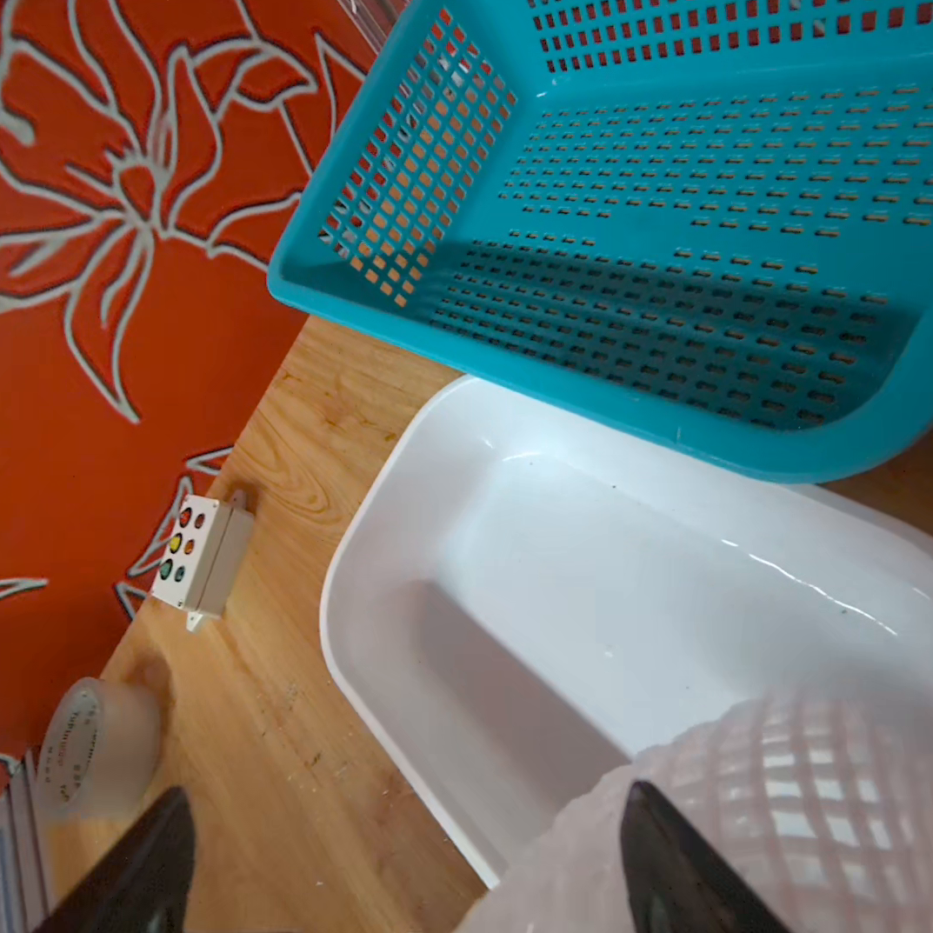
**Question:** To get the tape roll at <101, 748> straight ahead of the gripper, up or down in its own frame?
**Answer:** Down

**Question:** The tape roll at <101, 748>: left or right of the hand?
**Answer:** Left

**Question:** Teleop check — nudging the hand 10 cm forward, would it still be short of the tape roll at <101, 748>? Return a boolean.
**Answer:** True

